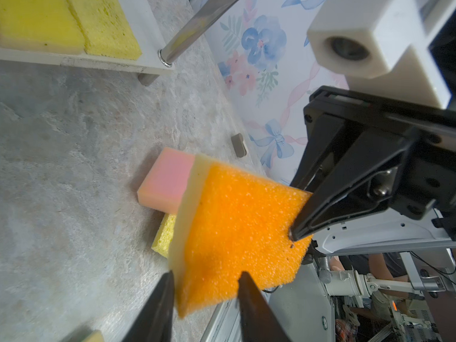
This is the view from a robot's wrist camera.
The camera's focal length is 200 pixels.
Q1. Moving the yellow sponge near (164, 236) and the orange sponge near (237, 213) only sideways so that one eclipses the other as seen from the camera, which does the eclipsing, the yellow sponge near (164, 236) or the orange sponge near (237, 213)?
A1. the orange sponge

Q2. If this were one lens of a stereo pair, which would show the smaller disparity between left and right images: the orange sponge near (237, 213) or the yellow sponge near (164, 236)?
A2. the yellow sponge

